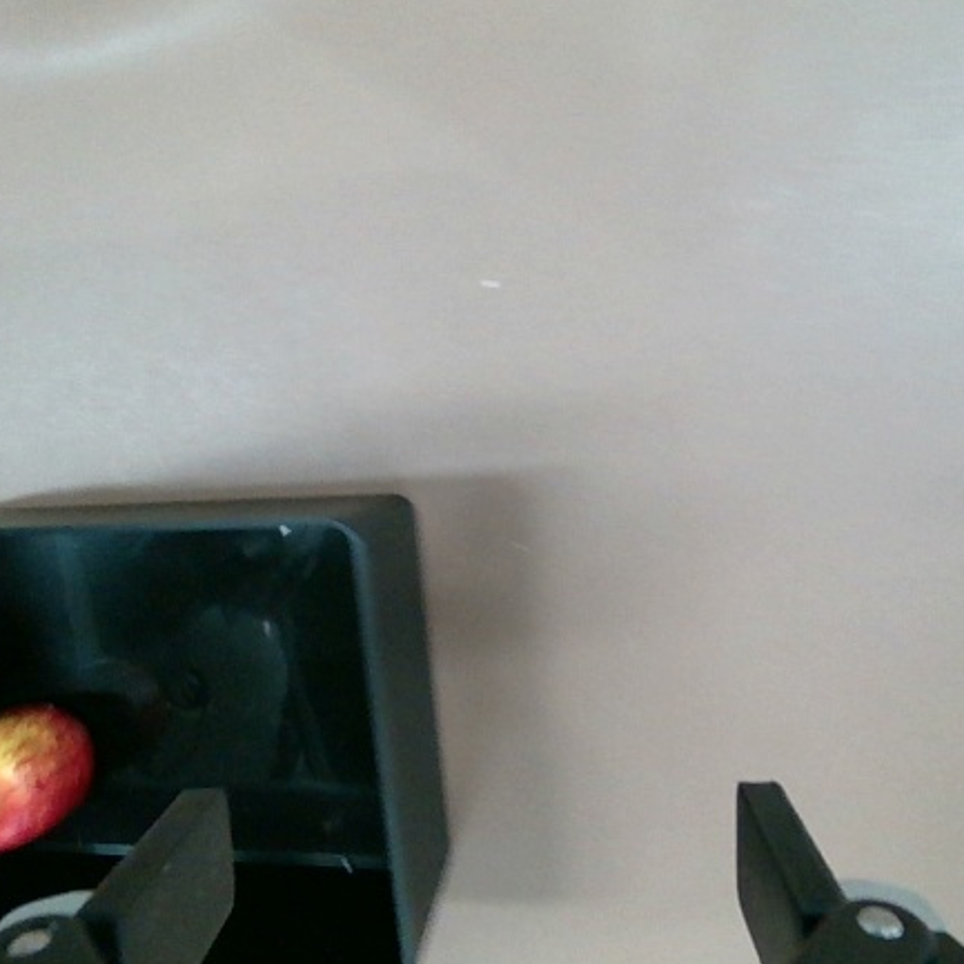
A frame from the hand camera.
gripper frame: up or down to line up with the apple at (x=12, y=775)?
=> For pointing at the apple at (x=12, y=775), the required vertical shift in the end effector's frame is down.
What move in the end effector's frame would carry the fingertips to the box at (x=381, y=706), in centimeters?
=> The hand-frame displacement from the fingertips to the box at (x=381, y=706) is 5.4cm to the left, 5.4cm down and 19.1cm forward.
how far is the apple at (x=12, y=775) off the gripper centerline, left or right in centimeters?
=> 27.2cm to the left to line up with the apple at (x=12, y=775).
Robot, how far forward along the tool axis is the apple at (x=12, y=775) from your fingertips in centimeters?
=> About 28.5cm.
